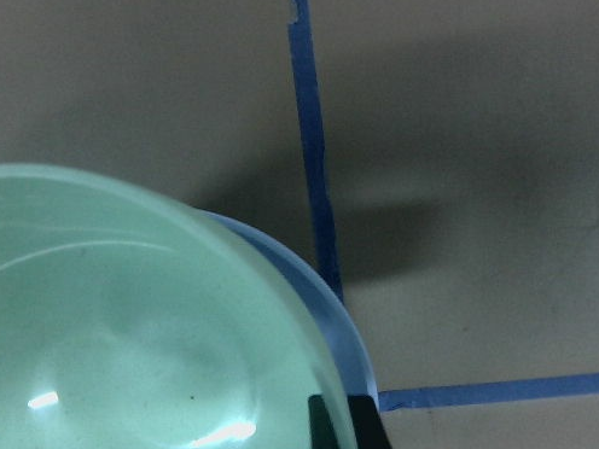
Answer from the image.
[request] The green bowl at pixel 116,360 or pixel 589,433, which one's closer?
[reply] Looks like the green bowl at pixel 116,360.
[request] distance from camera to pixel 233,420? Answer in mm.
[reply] Its depth is about 191 mm.
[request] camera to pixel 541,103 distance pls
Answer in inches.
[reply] 9.3 in or so.
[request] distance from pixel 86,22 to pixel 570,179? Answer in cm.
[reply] It's about 21.9 cm.
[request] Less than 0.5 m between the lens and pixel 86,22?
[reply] Yes.
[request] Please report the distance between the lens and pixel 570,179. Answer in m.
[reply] 0.241 m or so.
